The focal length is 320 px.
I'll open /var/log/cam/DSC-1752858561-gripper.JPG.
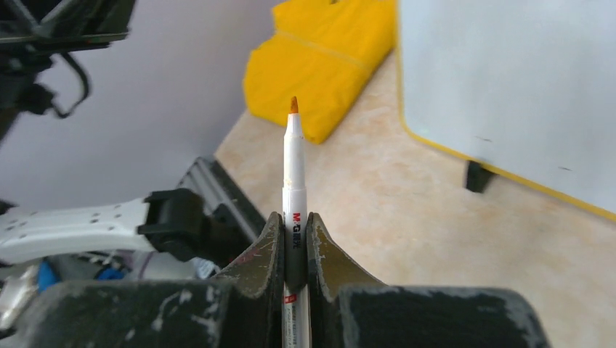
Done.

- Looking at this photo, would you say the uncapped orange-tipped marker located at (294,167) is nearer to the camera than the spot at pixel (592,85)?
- yes
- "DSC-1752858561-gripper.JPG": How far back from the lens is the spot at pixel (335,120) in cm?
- 47.7 cm
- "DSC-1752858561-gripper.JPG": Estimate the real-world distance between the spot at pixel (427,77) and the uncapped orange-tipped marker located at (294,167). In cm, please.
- 24.4 cm
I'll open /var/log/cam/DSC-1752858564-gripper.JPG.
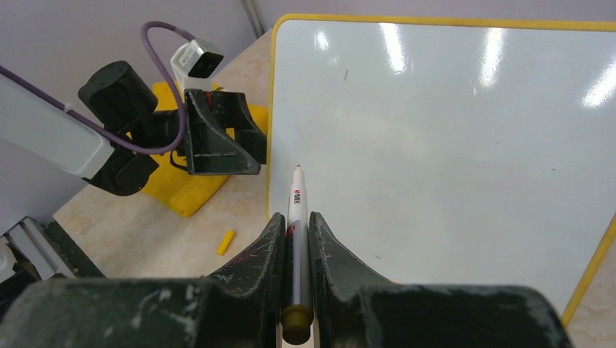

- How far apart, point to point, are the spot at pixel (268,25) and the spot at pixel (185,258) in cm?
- 70.0 cm
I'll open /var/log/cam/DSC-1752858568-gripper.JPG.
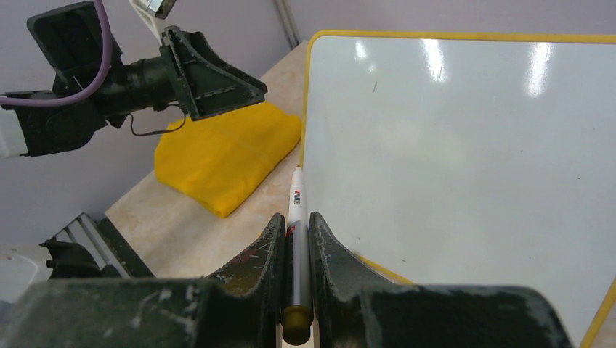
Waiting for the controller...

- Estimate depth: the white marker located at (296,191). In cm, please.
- 17.9 cm
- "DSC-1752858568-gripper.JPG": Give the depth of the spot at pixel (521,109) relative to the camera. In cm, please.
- 26.2 cm
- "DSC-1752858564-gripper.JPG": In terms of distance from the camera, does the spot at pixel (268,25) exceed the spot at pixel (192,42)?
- yes
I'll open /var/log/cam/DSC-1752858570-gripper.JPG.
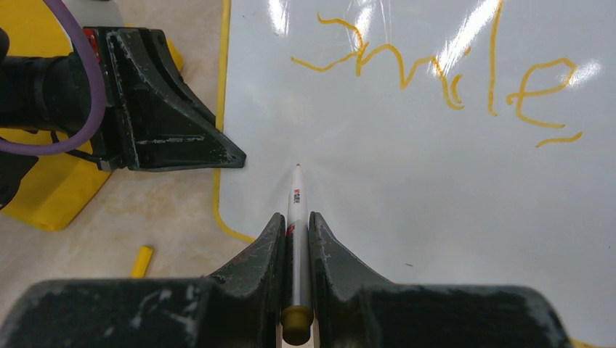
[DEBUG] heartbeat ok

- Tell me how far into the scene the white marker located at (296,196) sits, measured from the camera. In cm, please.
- 17.0 cm
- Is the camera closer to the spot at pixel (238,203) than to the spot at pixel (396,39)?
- no
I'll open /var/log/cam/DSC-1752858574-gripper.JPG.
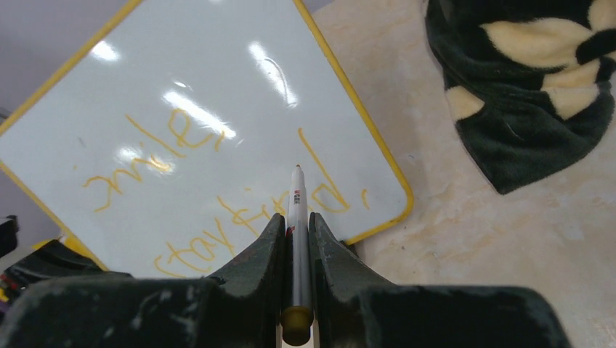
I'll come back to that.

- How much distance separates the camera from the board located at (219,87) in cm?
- 26.1 cm
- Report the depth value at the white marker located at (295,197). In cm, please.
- 16.5 cm
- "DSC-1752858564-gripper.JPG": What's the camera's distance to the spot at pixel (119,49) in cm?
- 66.1 cm
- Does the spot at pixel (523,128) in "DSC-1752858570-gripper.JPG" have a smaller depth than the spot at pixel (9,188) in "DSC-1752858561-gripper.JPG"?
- yes
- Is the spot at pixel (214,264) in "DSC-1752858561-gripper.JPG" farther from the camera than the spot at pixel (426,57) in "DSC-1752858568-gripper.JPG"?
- yes
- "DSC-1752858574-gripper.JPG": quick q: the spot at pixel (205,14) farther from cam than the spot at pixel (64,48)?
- no
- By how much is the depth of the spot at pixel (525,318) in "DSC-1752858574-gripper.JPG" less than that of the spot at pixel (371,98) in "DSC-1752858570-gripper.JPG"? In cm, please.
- 17.3 cm
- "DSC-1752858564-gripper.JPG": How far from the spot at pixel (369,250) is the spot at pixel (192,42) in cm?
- 32.0 cm
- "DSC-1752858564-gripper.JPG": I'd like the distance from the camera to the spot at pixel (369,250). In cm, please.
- 36.6 cm
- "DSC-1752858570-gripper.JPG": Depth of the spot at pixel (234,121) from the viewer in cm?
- 23.7 cm
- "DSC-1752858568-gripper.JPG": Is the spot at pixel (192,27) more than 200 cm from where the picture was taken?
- no
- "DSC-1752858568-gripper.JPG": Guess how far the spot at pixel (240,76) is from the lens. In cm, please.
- 36.2 cm
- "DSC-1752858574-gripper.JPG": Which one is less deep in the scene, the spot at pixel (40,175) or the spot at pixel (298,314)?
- the spot at pixel (298,314)
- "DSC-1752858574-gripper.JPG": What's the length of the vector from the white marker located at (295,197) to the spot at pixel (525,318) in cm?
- 13.6 cm
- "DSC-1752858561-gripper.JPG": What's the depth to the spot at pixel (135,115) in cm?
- 64.4 cm
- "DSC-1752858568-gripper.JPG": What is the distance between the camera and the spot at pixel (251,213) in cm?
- 55.8 cm
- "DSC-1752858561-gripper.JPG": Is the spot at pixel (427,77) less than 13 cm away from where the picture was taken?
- no
